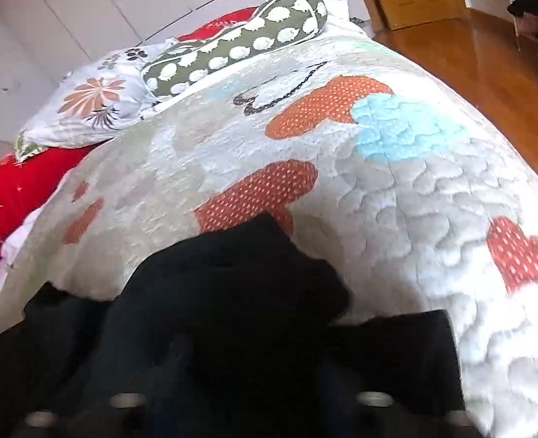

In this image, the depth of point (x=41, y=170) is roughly 0.656 m.
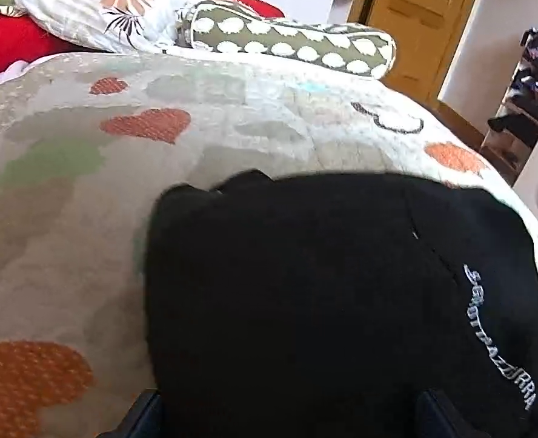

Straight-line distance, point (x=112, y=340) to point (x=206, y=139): 0.249 m.
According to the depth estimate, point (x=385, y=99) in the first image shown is 0.230 m from the camera.
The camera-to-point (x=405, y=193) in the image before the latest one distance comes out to 0.162 m.
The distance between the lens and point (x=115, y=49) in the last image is 0.644 m.
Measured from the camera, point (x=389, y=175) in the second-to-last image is 0.176 m away.
